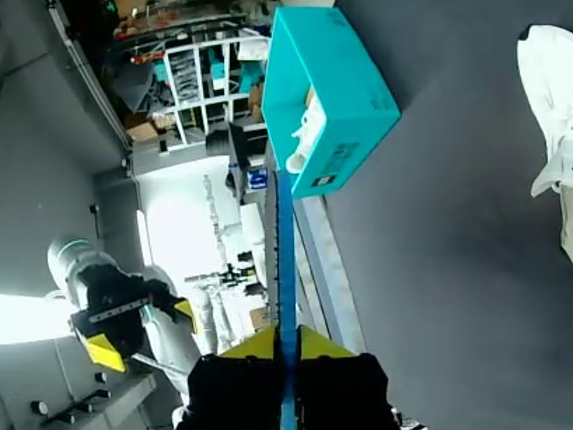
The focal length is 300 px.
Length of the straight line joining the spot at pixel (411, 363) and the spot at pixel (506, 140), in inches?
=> Approx. 20.6 in.
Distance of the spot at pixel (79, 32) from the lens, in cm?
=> Approx. 266.6 cm.
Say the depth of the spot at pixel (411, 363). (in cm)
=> Approx. 56.7 cm.
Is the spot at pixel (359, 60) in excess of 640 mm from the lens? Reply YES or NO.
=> NO.
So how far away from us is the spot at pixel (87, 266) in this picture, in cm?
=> Approx. 33.3 cm.
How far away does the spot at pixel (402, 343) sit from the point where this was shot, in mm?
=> Approx. 597 mm.
